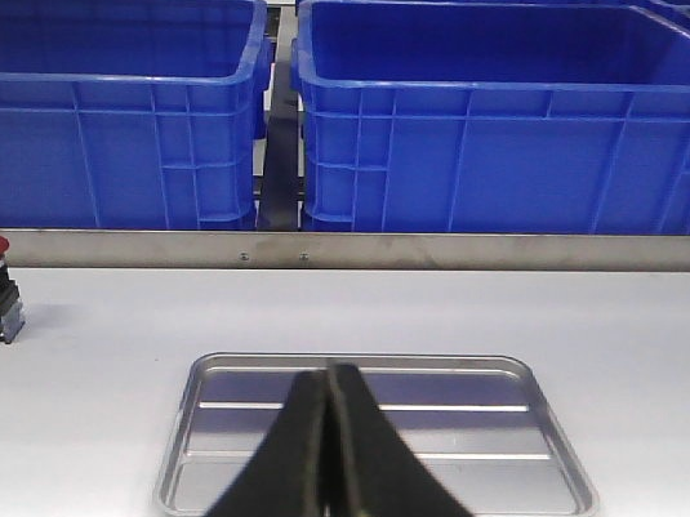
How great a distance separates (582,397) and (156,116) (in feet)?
1.30

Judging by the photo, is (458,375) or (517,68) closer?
(458,375)

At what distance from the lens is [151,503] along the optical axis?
345 mm

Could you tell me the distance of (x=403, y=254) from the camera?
61.3 cm

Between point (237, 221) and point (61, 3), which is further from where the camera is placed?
point (61, 3)

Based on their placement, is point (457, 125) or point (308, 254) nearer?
point (457, 125)

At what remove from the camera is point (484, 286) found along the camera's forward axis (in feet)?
1.92

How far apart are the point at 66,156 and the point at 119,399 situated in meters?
0.24

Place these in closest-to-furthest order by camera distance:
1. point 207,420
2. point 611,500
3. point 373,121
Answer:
point 611,500 < point 207,420 < point 373,121

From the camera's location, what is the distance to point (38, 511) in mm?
336

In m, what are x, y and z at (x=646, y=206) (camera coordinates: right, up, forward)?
(0.280, 0.048, 0.608)

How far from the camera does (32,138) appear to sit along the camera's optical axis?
539 mm

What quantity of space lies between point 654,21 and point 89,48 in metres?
0.68

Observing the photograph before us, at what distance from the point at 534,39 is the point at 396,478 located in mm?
834

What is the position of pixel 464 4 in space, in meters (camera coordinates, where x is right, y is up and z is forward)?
(0.149, 0.316, 0.794)

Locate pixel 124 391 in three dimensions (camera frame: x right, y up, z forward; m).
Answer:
(-0.150, -0.090, 0.429)

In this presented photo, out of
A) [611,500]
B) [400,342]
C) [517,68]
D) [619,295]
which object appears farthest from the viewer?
[517,68]

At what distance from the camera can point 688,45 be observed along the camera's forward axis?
687 mm

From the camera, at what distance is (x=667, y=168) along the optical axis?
0.58m

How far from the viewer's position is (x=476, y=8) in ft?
2.60

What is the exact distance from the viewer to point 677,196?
602 mm

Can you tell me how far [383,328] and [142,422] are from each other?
0.20 metres

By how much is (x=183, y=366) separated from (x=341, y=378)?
0.37 m
